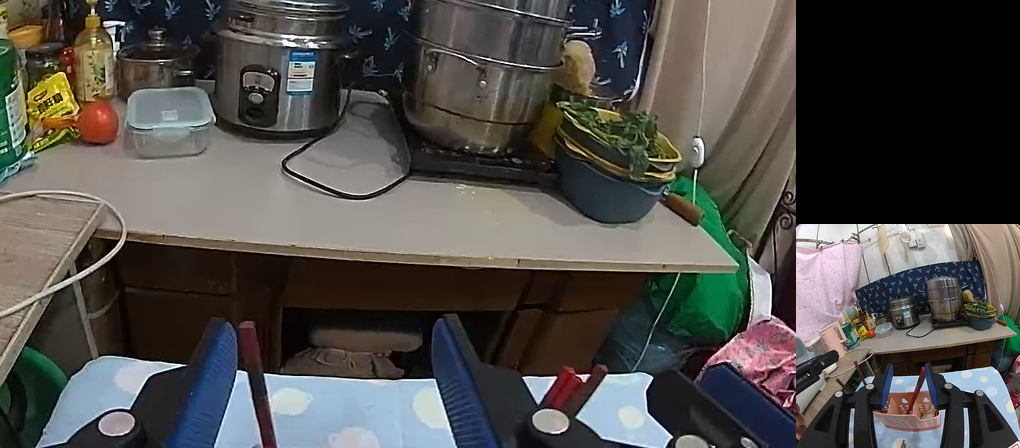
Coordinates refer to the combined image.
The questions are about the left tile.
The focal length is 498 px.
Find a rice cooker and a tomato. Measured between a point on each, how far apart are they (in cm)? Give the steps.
Rice cooker: pixel (279, 68), depth ≈ 81.0 cm
Tomato: pixel (98, 121), depth ≈ 78.4 cm
Gap in the image plane ≈ 32.4 cm
Depth gap = 81.0 − 78.4 = 2.6 cm
Total distance = √(gap in the image plane² + depth gap²) = √(32.4² + 2.6²) = 32.5 cm
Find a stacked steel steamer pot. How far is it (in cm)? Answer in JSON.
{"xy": [481, 53], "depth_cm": 73.0}
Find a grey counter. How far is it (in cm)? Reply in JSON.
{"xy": [412, 222], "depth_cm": 69.8}
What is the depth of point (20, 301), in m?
0.420
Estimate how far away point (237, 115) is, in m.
0.851
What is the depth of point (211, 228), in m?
0.631
